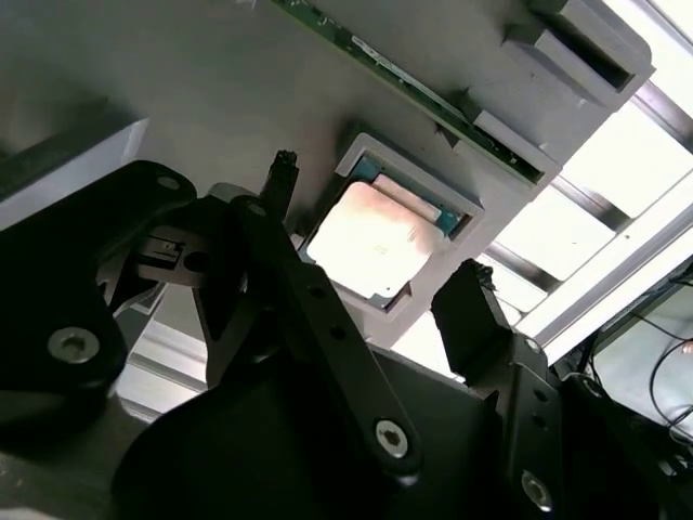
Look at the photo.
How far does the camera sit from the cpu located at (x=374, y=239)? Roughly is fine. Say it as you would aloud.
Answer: seventeen centimetres
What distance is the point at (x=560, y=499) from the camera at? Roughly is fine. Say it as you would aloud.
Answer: seven centimetres
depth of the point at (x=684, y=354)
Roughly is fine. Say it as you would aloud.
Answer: one hundred eighteen centimetres
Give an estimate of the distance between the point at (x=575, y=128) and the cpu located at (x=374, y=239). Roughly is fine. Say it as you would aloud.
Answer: eight centimetres
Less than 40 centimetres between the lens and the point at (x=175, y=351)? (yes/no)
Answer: yes
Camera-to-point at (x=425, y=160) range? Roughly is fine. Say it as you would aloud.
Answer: sixteen centimetres
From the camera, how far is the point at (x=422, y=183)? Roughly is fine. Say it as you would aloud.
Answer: sixteen centimetres
